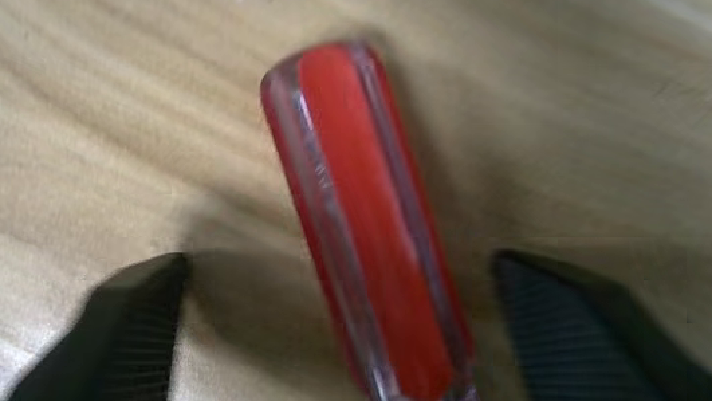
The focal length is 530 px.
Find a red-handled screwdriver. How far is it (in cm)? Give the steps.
Position in the image: (368, 243)
Opposite edges: (328, 305), (447, 267)
Span in the image = sqrt((447 - 328)^2 + (305 - 267)^2) = 125 px
Real span ≈ 2.1 cm
Depth = focal length * real span / span in the image = 530 * 2.1 / 125 = 8.9 cm
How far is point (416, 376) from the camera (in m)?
0.087
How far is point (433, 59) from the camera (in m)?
0.104
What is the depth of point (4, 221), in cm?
10.5
